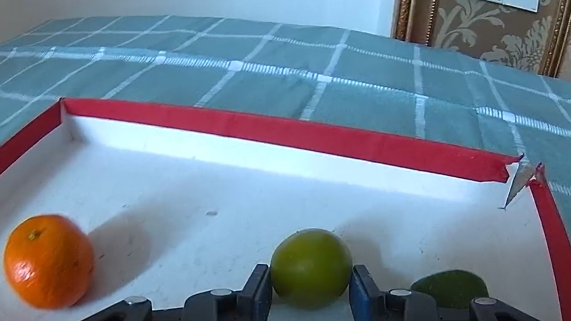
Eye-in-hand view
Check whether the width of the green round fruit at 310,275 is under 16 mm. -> No
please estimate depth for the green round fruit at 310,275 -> 127 mm
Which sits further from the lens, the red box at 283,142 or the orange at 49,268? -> The red box
